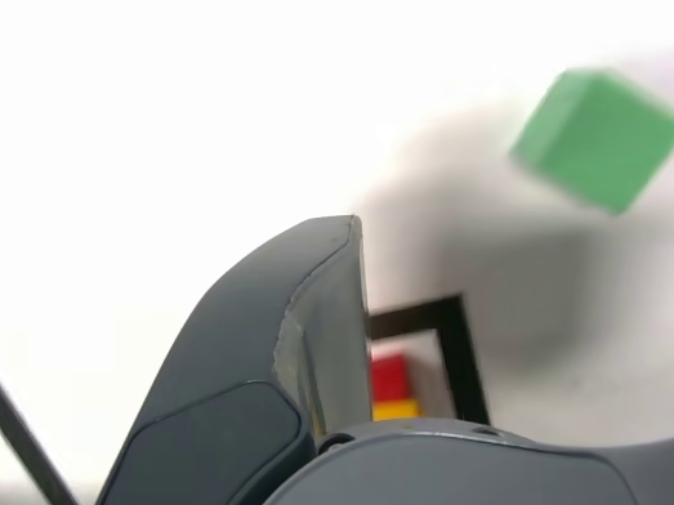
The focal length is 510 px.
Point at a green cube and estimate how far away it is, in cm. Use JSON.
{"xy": [601, 139], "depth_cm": 18.0}
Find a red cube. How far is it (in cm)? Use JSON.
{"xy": [389, 378], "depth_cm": 24.4}
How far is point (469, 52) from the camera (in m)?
0.207
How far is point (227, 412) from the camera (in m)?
0.070
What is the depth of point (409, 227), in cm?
23.8
